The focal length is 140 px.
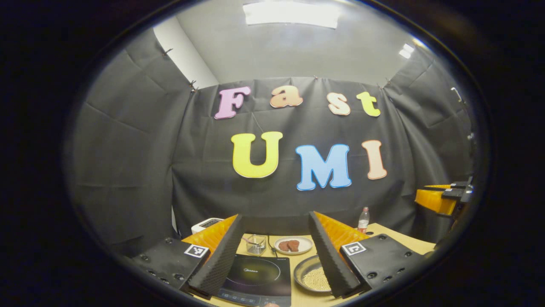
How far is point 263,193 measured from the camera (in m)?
0.81

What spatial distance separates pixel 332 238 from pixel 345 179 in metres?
0.84

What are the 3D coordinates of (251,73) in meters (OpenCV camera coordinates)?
(-0.426, -1.907, 2.296)

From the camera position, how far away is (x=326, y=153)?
0.85m

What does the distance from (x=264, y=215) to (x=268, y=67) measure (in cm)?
271.4

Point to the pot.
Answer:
(313, 277)

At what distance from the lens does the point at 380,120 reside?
2.890 feet

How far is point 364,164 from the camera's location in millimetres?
801

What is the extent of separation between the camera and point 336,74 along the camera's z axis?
6.399ft

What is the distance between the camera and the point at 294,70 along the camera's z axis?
6.951ft

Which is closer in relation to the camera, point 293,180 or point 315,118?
point 293,180

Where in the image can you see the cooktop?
(255, 273)

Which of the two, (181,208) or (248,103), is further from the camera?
(248,103)

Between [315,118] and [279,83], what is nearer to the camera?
[315,118]

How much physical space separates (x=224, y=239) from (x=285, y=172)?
753mm

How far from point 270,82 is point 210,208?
1.28 metres

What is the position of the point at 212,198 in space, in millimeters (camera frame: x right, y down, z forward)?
(-401, 327, 807)

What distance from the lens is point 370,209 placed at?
2.315 feet

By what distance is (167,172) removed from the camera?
0.77 meters
